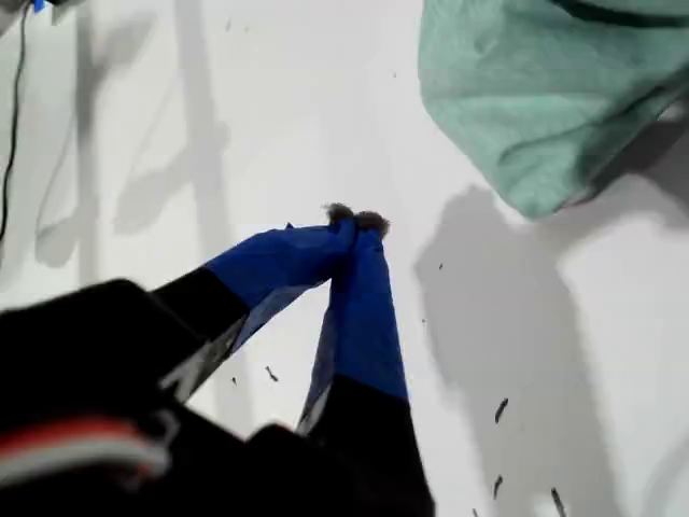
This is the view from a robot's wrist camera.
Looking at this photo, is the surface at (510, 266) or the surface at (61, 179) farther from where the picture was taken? the surface at (61, 179)
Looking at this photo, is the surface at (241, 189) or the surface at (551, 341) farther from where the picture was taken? the surface at (241, 189)
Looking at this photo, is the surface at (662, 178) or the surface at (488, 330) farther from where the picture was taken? the surface at (488, 330)
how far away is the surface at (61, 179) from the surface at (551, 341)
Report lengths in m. approximately 0.37m
